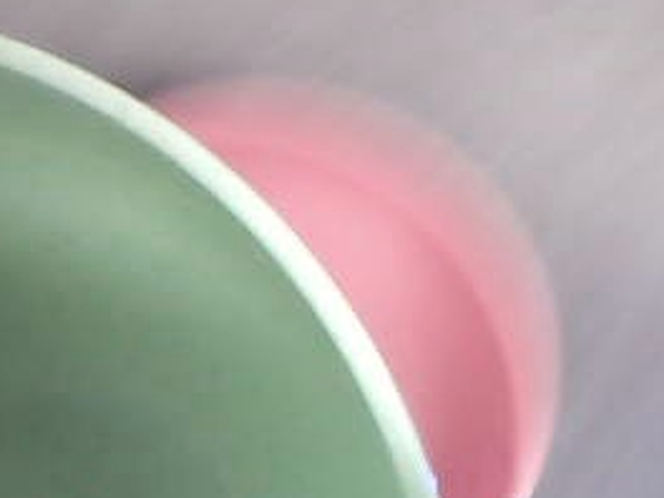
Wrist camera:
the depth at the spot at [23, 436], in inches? The distance between the lens and the spot at [23, 436] is 6.5 inches.
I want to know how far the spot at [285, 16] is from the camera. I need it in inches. Looking through the camera, the spot at [285, 16] is about 15.9 inches away.
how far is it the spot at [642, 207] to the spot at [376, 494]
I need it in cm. The real-world distance between the spot at [642, 207] and the spot at [376, 494] is approximately 25.6 centimetres.
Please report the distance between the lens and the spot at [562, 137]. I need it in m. The z-distance from the camera to the spot at [562, 137] is 0.380 metres.
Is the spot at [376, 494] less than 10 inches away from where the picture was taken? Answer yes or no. Yes
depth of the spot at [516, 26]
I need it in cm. From the lens, the spot at [516, 26] is about 39.0 centimetres away.
